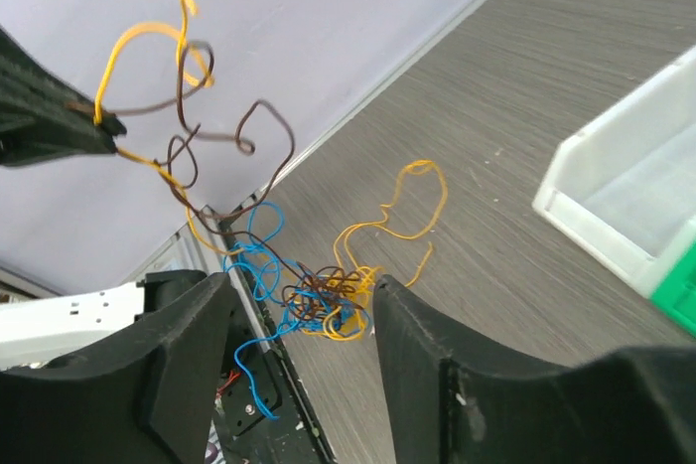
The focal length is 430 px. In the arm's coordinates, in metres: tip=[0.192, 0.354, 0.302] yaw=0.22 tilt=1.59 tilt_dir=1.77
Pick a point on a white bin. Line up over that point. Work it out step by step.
White bin: pixel (635, 191)
Where the gripper would land: (496, 460)
Error right in the image ~ 0.181 m
Error up in the image ~ 0.190 m
Image right, in the arm's axes = (cos(yaw), sin(yaw)) = (cos(0.22), sin(0.22)) = (0.976, 0.218)
Image up, in the arm's axes = (-sin(yaw), cos(yaw)) = (-0.218, 0.976)
Move = error right * image right + error up * image up = 0.181 * (0.976, 0.218) + 0.190 * (-0.218, 0.976) = (0.135, 0.225) m
New position = tip + move = (0.192, 0.354) + (0.135, 0.225) = (0.327, 0.579) m
Distance to move = sqrt(0.135**2 + 0.225**2) = 0.262 m
Lined up before the move (within 0.02 m)? 0.262 >= 0.02, so no
